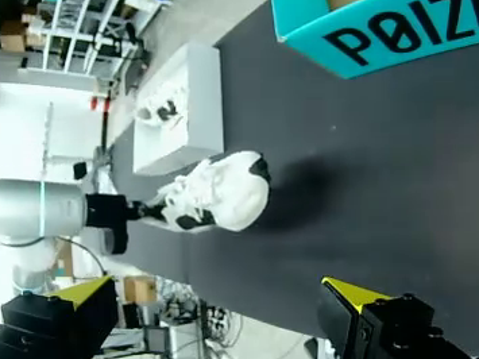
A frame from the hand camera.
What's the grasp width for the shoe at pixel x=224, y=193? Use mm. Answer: Maybe 103 millimeters.
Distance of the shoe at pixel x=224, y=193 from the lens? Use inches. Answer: 15.8 inches or so.
